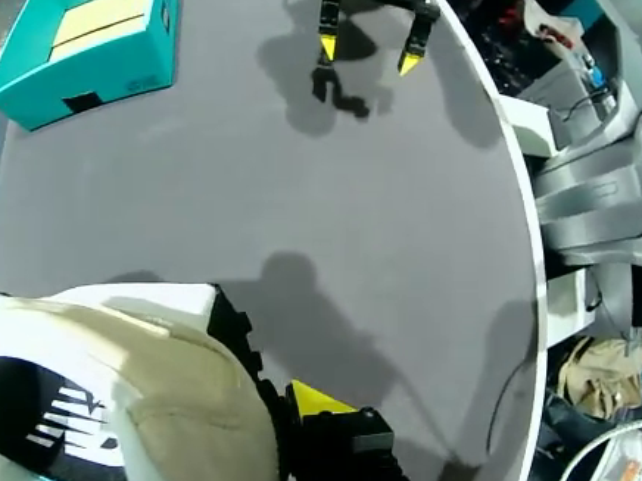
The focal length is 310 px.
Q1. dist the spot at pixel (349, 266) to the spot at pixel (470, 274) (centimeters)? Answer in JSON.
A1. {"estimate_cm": 20.9}

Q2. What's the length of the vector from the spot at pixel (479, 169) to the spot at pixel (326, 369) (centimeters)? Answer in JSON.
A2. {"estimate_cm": 42.3}

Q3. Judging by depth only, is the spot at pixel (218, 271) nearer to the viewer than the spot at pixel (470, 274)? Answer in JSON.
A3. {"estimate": true}

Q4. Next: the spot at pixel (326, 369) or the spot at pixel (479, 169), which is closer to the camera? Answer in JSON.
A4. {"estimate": "spot at pixel (326, 369)"}

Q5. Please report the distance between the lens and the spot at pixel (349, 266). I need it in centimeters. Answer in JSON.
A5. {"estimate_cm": 42.5}

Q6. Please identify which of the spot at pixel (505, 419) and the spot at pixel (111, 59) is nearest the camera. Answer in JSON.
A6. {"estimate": "spot at pixel (111, 59)"}

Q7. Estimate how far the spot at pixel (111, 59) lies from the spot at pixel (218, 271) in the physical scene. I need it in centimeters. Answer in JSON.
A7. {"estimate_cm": 34.1}

